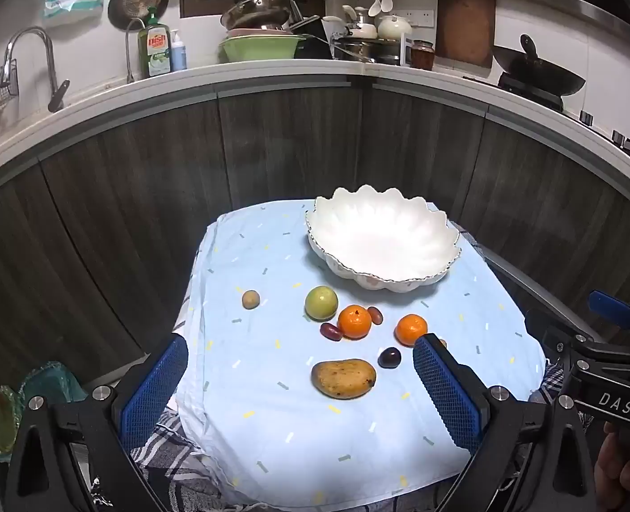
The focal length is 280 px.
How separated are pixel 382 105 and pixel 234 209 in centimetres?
50.1

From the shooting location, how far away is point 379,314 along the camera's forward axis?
388 millimetres

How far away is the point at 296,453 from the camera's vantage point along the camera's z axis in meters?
0.241

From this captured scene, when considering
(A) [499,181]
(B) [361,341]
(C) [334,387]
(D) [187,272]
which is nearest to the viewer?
(C) [334,387]

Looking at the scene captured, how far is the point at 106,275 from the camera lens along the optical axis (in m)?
0.508

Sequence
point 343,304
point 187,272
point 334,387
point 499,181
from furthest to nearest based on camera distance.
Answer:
point 187,272
point 499,181
point 343,304
point 334,387

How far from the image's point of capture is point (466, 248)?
1.701 feet

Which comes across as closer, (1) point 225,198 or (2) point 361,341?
(2) point 361,341

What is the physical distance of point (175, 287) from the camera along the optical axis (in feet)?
2.177

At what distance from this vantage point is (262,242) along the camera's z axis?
20.58 inches

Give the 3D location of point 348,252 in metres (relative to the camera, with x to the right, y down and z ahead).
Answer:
(0.062, -0.007, 0.502)

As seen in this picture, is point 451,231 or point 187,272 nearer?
point 451,231

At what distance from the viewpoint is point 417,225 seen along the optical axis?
539mm

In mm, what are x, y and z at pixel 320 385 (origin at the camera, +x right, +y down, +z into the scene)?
(8, 149, 292)

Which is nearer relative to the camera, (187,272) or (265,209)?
(265,209)

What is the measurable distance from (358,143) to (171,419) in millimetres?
846

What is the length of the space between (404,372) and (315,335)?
13.3cm

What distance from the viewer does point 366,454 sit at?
240 millimetres

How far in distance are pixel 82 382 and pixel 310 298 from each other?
820 mm

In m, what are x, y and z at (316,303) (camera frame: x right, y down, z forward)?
(0.002, 0.066, 0.374)

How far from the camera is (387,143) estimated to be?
0.731m

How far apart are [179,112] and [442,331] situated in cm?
61.5

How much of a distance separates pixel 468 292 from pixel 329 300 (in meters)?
0.258
